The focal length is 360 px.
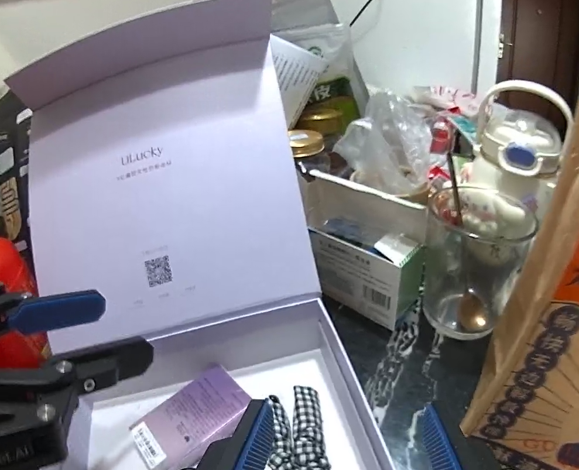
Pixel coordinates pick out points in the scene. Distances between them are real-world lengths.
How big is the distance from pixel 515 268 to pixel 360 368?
5.64 inches

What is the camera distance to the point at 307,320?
0.263 m

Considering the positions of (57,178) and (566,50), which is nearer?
(57,178)

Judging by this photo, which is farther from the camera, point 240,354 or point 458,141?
point 458,141

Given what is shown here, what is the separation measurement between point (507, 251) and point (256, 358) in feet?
0.669

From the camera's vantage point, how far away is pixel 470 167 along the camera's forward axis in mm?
332

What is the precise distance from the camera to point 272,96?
0.271 m

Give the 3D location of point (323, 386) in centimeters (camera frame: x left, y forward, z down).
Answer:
(-2.4, 24.9, 11.1)

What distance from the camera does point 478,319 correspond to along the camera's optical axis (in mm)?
255

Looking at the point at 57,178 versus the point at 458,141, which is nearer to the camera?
the point at 57,178

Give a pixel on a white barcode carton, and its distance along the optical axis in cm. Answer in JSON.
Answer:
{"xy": [374, 276], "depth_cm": 27.9}

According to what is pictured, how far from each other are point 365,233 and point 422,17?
0.678 meters

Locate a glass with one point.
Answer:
[473, 269]

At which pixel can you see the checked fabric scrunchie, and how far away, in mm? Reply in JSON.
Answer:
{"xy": [302, 469], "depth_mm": 173}

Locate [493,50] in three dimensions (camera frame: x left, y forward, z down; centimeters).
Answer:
(-42.9, 65.5, -45.5)

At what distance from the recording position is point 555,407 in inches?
4.50

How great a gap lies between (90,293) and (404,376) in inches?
8.97

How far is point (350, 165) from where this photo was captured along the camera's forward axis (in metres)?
0.343

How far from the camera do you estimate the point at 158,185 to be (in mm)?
255

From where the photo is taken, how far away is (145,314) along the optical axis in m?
0.244
